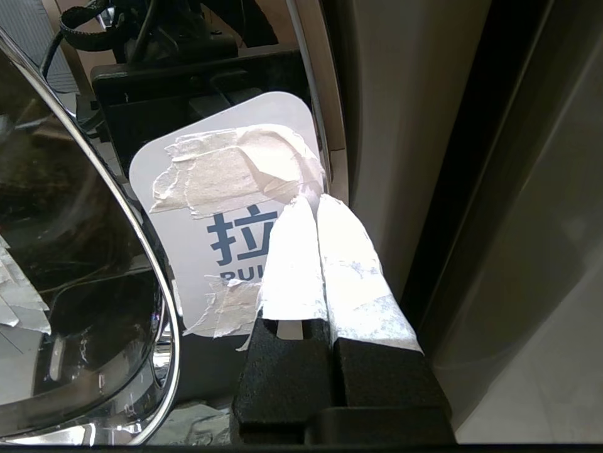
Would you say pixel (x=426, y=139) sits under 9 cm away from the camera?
No.
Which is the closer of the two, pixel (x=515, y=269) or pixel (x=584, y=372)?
Pixel (x=515, y=269).
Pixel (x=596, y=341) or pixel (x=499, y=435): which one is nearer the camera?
Pixel (x=596, y=341).
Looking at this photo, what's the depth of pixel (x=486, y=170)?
Approximately 21.6 cm.
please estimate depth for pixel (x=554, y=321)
Approximately 26.4 cm.
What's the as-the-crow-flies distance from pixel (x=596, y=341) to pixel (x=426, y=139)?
Approximately 20.2 cm.
